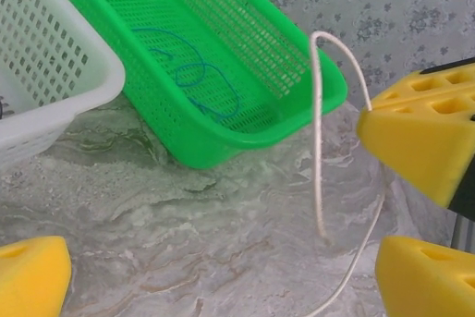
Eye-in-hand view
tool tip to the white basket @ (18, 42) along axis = 0.256 m.
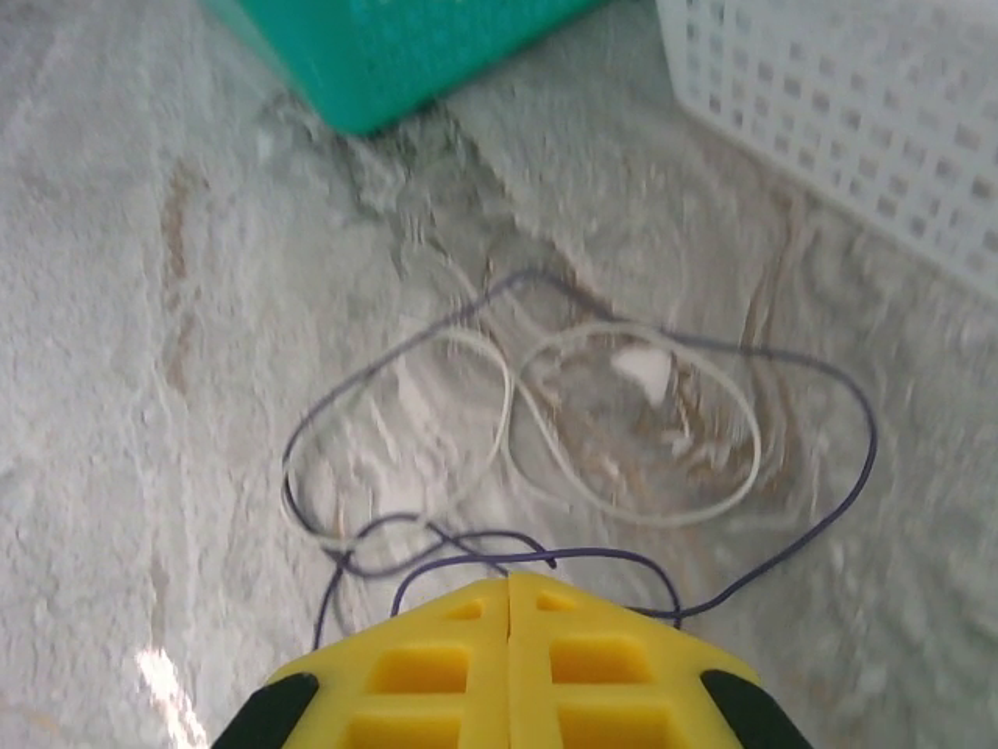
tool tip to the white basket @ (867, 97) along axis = 0.116 m.
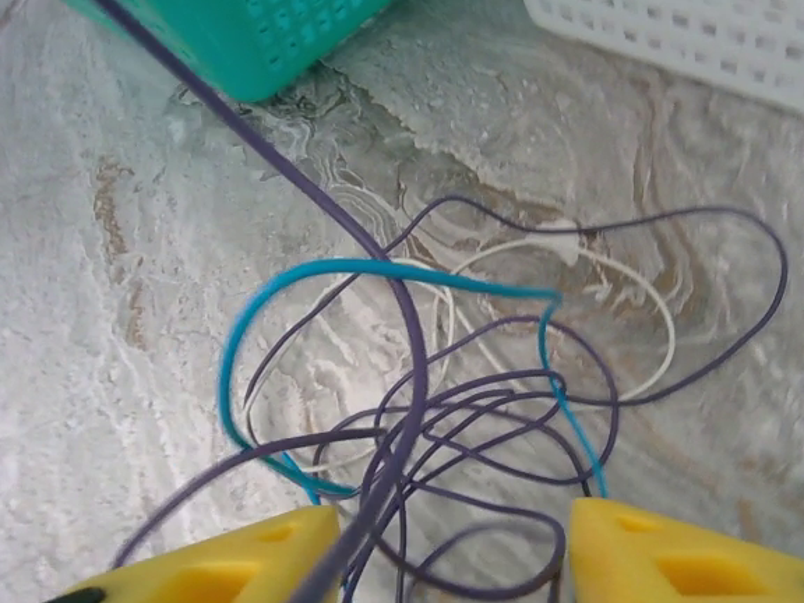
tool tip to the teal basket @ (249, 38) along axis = 0.187 m.
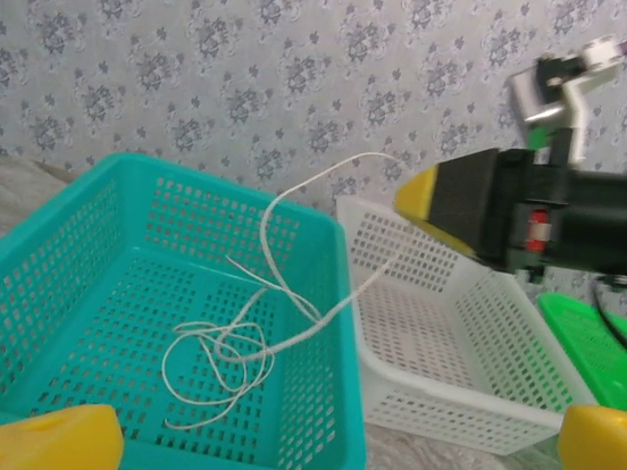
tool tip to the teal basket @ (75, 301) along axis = 0.273 m.
